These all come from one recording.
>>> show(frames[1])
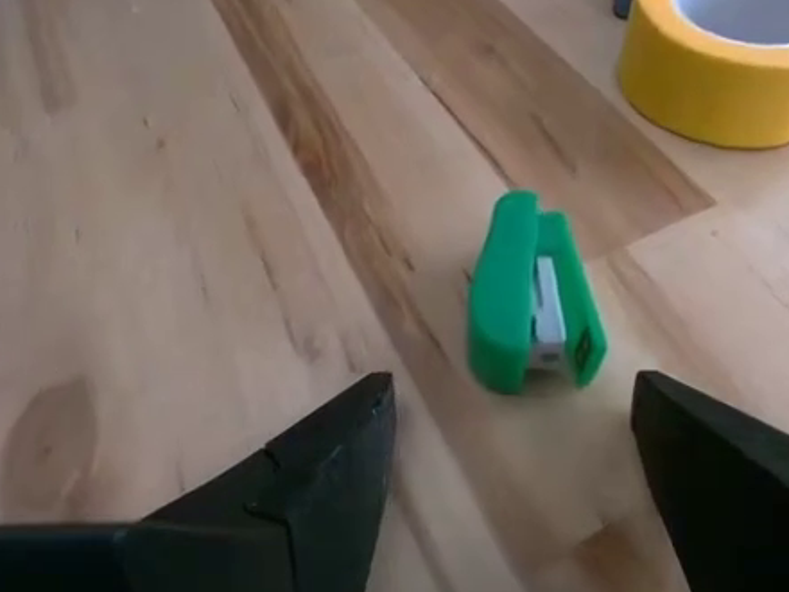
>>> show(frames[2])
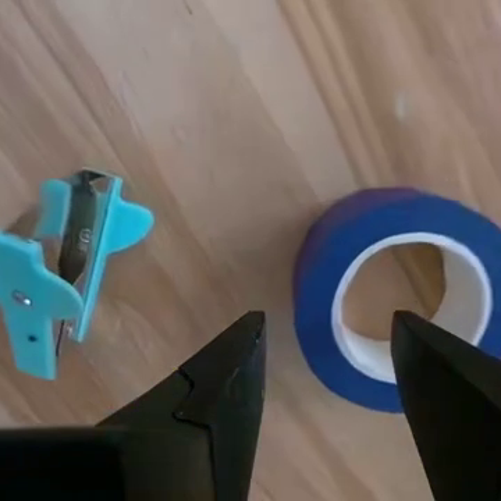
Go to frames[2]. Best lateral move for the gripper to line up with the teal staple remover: left.
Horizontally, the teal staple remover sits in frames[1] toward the right.
